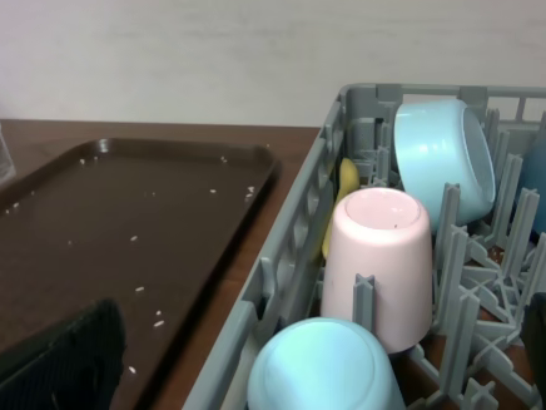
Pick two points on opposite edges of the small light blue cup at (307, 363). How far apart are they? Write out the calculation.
True size ≈ 5.3 cm
Edge pixels: (254, 363), (390, 363)
Apparent size = 390 - 254 = 136 px
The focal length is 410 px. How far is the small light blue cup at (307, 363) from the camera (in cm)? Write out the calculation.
Depth = focal length · true size / apparent size = 410 · 5.3 / 136 = 16.0 cm
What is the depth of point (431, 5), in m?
0.521
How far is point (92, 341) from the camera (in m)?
0.084
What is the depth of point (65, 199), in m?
0.466
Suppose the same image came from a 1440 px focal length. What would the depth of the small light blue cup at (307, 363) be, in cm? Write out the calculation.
Depth = focal length · true size / apparent size = 1440 · 5.3 / 136 = 56.1 cm
